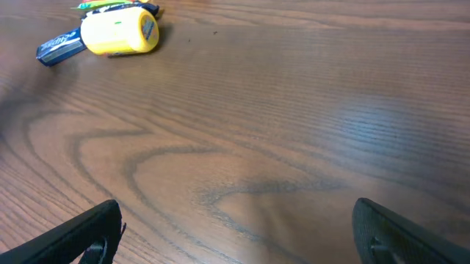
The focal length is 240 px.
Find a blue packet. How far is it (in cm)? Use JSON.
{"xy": [62, 47], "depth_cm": 37.7}
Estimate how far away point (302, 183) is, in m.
0.190
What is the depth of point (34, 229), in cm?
23.5
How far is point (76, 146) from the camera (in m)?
0.279
